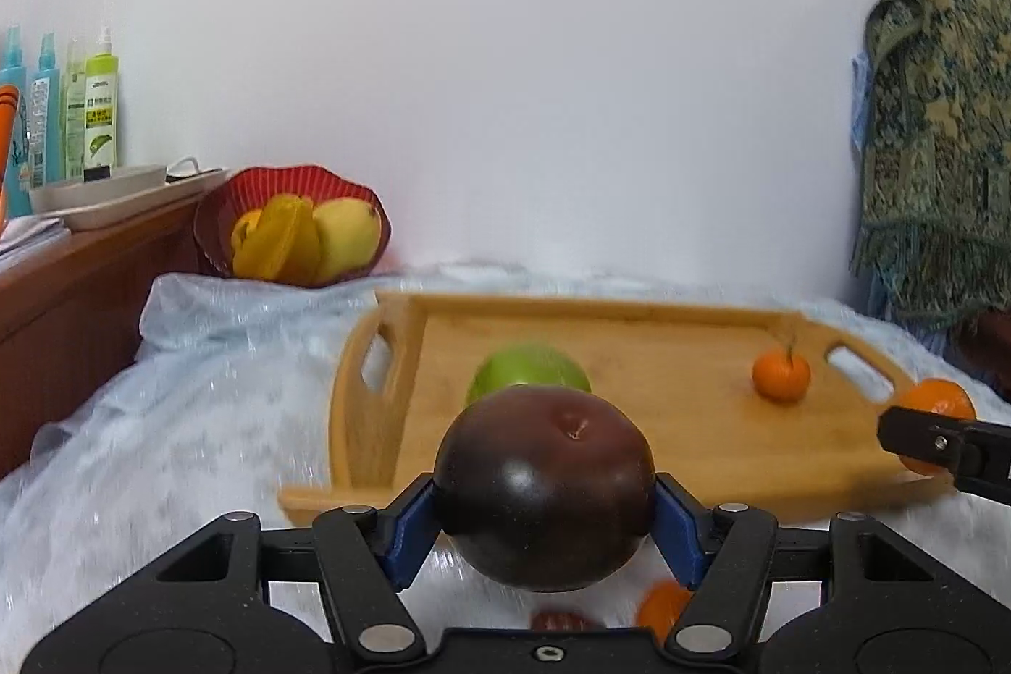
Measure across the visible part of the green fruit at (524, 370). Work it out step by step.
True span: about 4.8 cm
Edge pixels: (475, 376), (579, 365)
Span in the image = sqrt((579 - 475)^2 + (376 - 365)^2) = 105 px
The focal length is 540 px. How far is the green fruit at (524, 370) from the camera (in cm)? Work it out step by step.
Depth = focal length * true span / span in the image = 540 * 4.8 / 105 = 24.7 cm
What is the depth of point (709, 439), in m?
0.30
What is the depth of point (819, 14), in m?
0.63
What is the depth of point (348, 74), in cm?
59.5
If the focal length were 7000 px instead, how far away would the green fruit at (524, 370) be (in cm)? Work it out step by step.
Depth = focal length * true span / span in the image = 7000 * 4.8 / 105 = 320.0 cm
